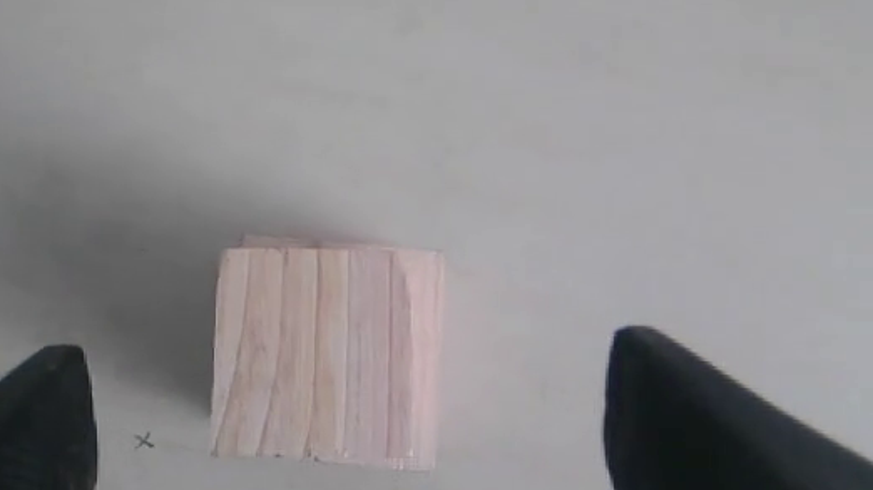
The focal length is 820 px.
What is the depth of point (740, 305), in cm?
37.5
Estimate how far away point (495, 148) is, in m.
0.40
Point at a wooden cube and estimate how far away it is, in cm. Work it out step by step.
Position in the image: (328, 330)
Edges: (320, 459), (335, 247)
Size in the image = sqrt((335 - 320)^2 + (459 - 247)^2) = 213 px
Actual size: about 6.1 cm
Distance from the camera = focal length * actual size / size in the image = 820 * 6.1 / 213 = 23.5 cm
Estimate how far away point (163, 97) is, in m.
0.41
